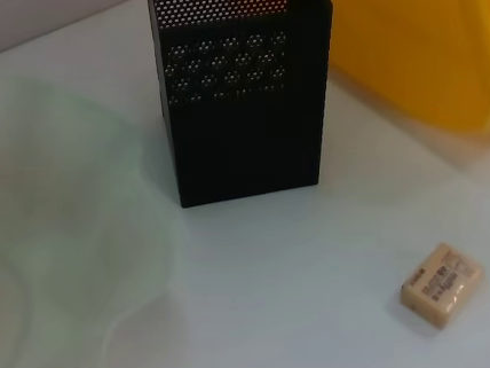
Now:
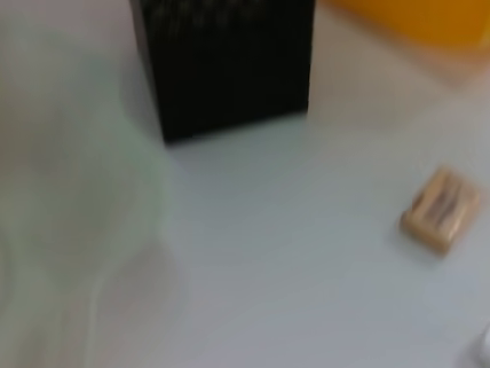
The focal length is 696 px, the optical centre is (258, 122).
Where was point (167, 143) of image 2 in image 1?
[184, 205]
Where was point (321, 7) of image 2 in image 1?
[334, 87]
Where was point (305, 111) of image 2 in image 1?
[316, 183]
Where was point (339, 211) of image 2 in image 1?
[342, 280]
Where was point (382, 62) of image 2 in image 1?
[392, 140]
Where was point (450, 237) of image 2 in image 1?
[448, 310]
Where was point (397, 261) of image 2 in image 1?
[395, 333]
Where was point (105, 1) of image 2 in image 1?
[138, 71]
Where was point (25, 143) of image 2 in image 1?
[54, 200]
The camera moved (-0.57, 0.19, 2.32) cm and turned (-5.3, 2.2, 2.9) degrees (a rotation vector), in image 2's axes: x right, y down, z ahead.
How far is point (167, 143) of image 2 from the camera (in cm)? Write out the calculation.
Match in image 1: (184, 205)
Lens distortion: small
With the camera's turn undone = (184, 205) rotated by (5.3, -2.2, -2.9) degrees = (160, 145)
Shift in x = 160 - 167 = -7 px, too small to triangulate
Depth by eye ~ 32.1 cm
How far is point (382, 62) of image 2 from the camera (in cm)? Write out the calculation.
Match in image 1: (392, 140)
Lens distortion: small
With the camera's turn undone = (392, 140) rotated by (5.3, -2.2, -2.9) degrees = (364, 70)
Shift in x = 364 - 382 = -18 px
Pixels from centre = 364 - 258 = 106 px
Depth = (focal length * move right - pixels from centre * move ahead) / shift = (696 * (-0.57) - 106 * 2.32) / (-18) = (-396.72 - 245.92) / (-18) = -642.64 / (-18) = 35.7 cm
